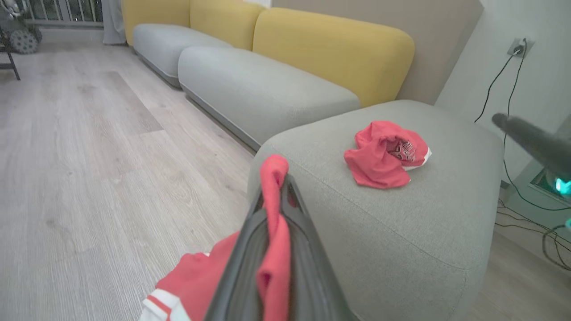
Give the 3D distance separating the spot at [492, 310] and the spot at [374, 48]. Give it in cm.
114.6 cm
What's the camera's distance to the spot at [460, 242]? Give it in cm.
37.8 cm
What is the distance between the camera and the spot at [492, 310]? Give it in cm.
63.0 cm
If you measured from the camera, would the spot at [333, 102] or the spot at [65, 231] be closer?
the spot at [65, 231]
